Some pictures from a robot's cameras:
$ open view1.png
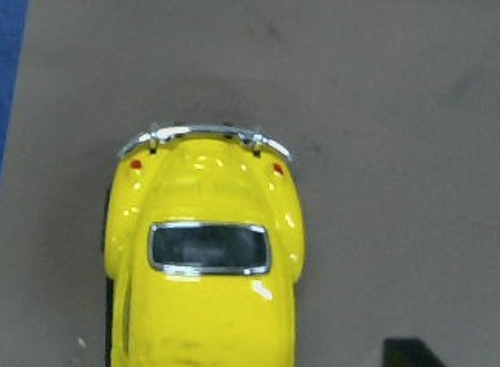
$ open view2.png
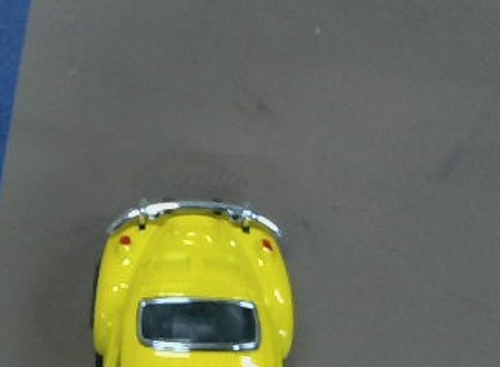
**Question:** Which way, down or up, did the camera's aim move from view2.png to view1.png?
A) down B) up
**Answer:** A

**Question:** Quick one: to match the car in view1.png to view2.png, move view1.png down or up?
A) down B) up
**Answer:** A

